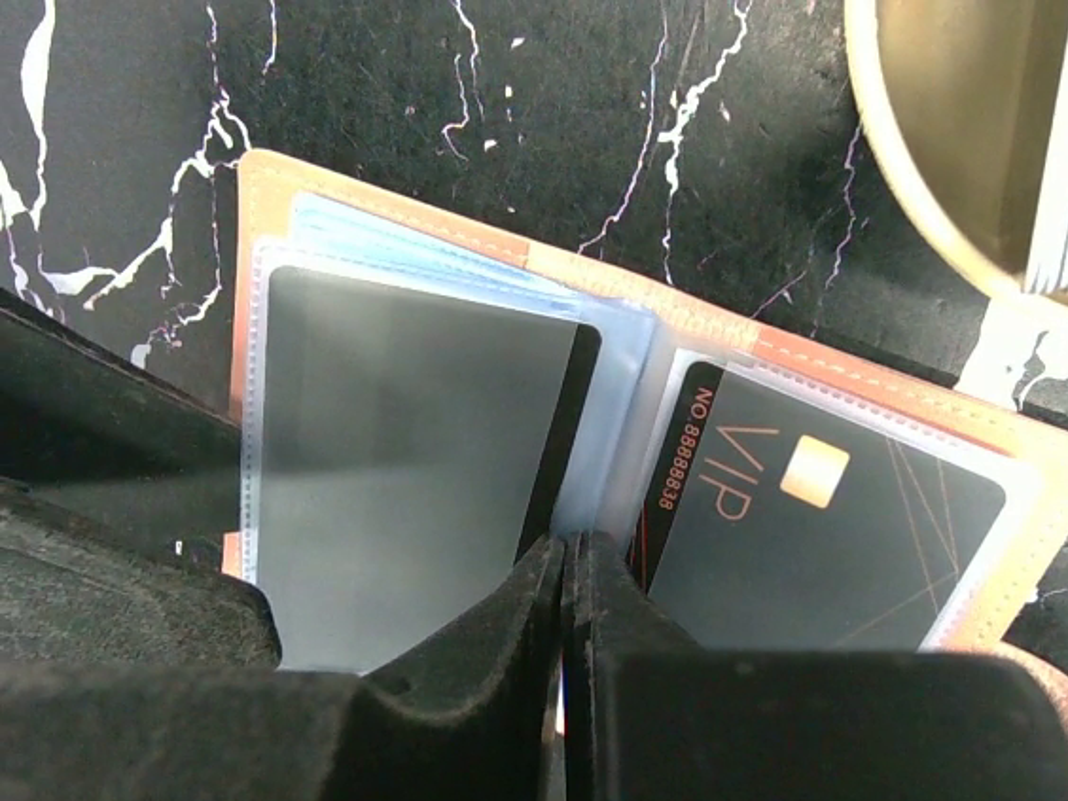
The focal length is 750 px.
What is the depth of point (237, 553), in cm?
17.1
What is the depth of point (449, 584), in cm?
16.1
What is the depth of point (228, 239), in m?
0.15
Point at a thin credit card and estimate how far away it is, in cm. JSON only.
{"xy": [798, 529], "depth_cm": 12.9}
